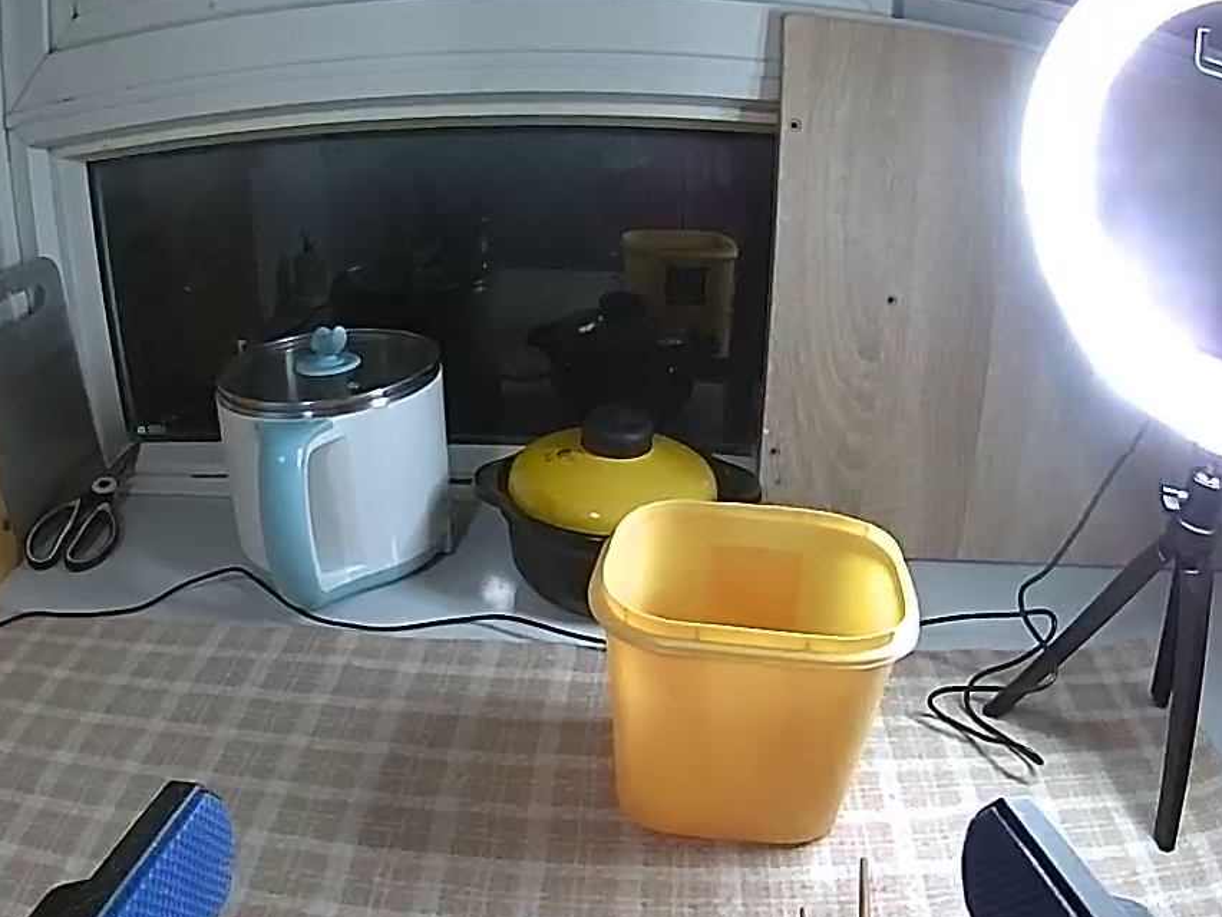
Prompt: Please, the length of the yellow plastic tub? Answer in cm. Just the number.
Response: 17.1

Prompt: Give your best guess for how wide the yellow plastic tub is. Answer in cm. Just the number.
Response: 12.1

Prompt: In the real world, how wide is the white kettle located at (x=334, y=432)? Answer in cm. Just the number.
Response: 15.5

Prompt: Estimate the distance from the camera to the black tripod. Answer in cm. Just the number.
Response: 38.8

